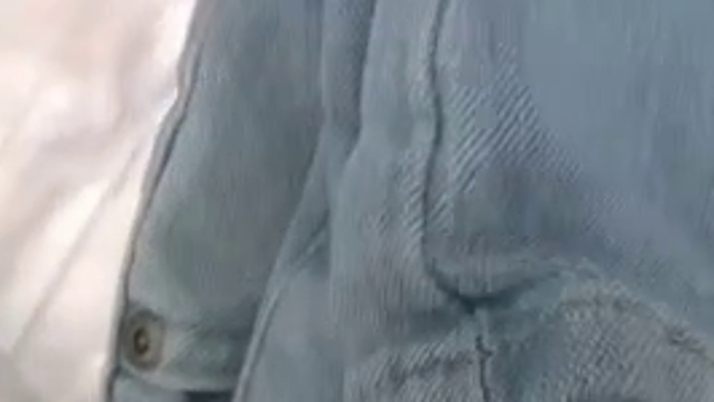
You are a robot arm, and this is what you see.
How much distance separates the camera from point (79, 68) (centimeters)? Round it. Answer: Depth: 17 cm.
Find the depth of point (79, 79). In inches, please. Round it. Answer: It's 7 in away.
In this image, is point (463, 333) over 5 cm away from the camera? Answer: Yes
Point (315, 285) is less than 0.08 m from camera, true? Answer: No
